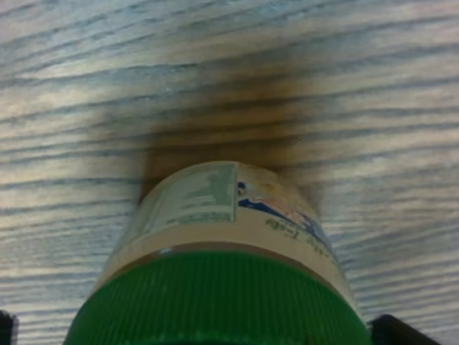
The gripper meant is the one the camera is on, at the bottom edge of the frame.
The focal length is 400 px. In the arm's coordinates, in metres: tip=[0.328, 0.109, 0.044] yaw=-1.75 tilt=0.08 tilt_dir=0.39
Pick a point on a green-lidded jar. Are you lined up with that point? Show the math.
Green-lidded jar: pixel (219, 325)
Going straight down, the gripper lands at: (209, 234)
Error right in the image ~ 0.004 m
Error up in the image ~ 0.027 m, ignoring height (the point only appears below the landing spot because of the viewpoint)
Image right, in the arm's axes = (cos(yaw), sin(yaw)) = (cos(-1.75), sin(-1.75)) = (-0.178, -0.984)
Image up, in the arm's axes = (-sin(yaw), cos(yaw)) = (0.984, -0.178)
Move = error right * image right + error up * image up = 0.004 * (-0.178, -0.984) + 0.027 * (0.984, -0.178) = (0.026, -0.009) m
Target = tip + move = (0.328, 0.109) + (0.026, -0.009) = (0.354, 0.100) m
Length of the move = sqrt(0.026**2 + (-0.009)**2) = 0.028 m
Lined up (within 0.02 m)? 0.028 >= 0.02, so no
